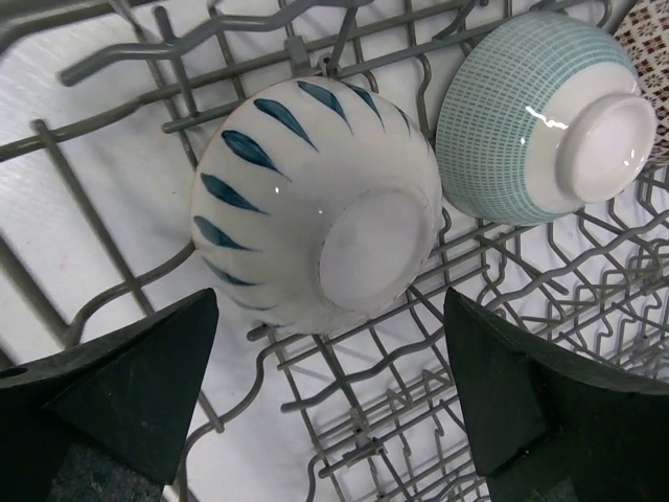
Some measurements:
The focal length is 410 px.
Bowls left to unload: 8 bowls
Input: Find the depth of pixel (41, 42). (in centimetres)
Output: I'd say 14.8cm.
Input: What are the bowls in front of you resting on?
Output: They are resting on a grey wire rack that looks like a dishwasher rack.
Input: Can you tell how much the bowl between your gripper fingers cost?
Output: No, I can't tell its price from what I see.
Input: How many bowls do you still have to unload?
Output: I still have 8 bowls to unload.
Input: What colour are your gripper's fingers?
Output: My gripper's fingers are black.
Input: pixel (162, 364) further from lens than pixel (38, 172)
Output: No.
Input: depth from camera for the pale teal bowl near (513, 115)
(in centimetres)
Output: Somewhere near 18.2cm.
